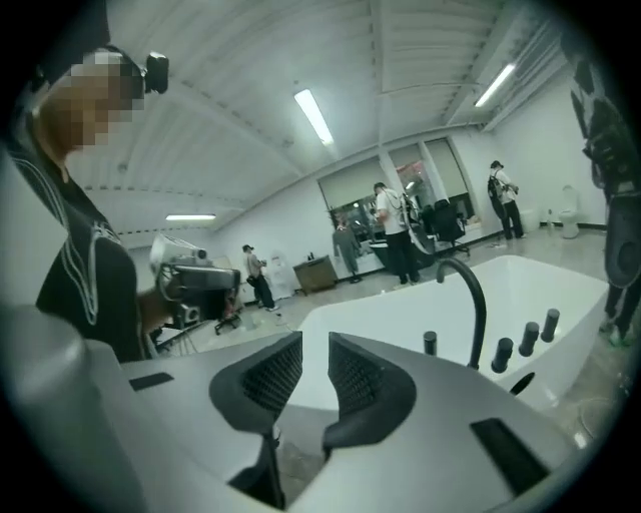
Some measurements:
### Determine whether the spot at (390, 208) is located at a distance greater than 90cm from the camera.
yes

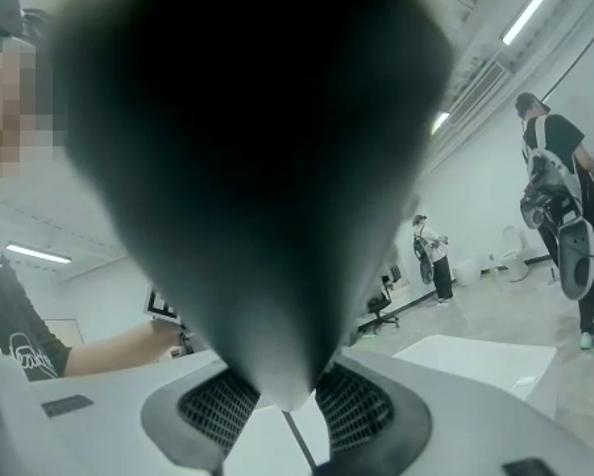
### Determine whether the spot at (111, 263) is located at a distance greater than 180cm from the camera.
yes

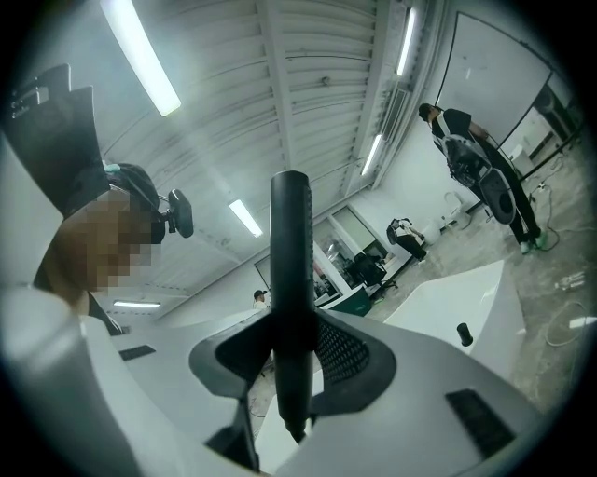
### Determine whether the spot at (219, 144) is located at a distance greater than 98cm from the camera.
yes

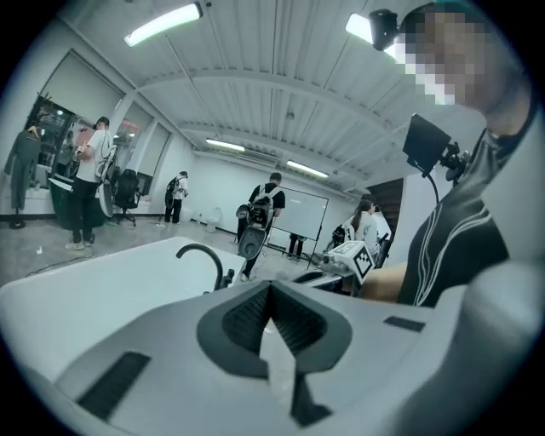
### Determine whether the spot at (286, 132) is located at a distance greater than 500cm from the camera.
no

